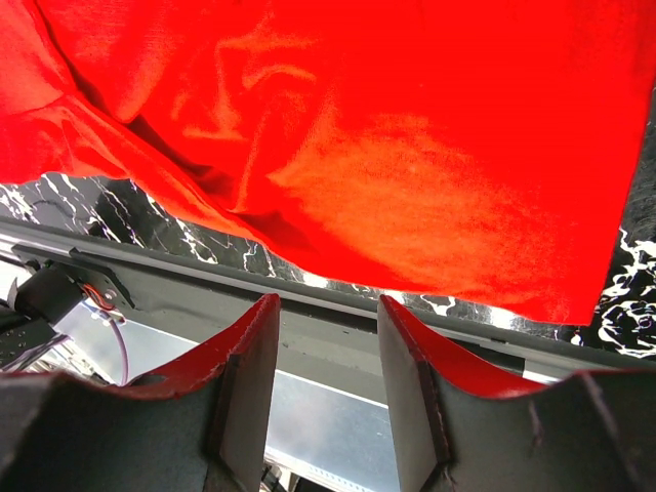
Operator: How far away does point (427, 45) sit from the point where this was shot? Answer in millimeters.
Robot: Roughly 166 millimeters.
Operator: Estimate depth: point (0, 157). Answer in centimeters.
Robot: Roughly 36.5 centimeters.
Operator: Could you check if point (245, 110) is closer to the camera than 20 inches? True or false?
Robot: True.
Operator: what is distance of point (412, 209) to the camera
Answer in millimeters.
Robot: Roughly 229 millimeters.
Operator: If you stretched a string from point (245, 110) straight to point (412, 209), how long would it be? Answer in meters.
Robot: Roughly 0.108 meters.
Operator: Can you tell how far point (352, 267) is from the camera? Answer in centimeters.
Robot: Roughly 27.7 centimeters.
